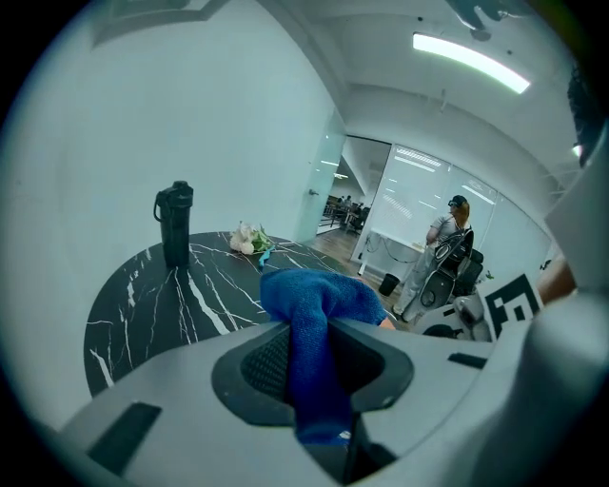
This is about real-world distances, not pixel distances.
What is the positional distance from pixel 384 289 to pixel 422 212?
1524mm

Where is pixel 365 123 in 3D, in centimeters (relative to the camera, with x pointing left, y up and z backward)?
(-107.2, 221.9, -201.2)

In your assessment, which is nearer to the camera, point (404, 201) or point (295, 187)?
point (295, 187)

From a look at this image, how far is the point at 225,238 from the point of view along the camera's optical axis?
550 millimetres

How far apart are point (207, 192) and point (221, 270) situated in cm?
83.9

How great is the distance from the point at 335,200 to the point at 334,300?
14.187ft

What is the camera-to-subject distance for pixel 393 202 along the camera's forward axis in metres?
2.28

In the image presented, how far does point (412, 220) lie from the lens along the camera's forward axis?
85.72 inches

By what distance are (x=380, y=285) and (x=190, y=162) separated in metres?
2.61

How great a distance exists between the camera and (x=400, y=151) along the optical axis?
2.03 meters

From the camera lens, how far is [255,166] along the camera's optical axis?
1149mm

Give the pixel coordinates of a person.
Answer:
[448,233]

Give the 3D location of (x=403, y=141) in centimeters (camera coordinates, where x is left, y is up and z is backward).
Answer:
(-165.3, 178.2, -183.6)

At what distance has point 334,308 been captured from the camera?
0.11 m

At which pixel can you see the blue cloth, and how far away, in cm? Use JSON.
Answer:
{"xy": [315, 313], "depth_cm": 9.8}

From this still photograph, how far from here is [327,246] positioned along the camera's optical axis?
303.0cm

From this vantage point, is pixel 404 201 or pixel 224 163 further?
pixel 404 201

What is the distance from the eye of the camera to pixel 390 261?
7.130 feet

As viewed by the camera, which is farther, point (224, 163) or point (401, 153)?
point (401, 153)
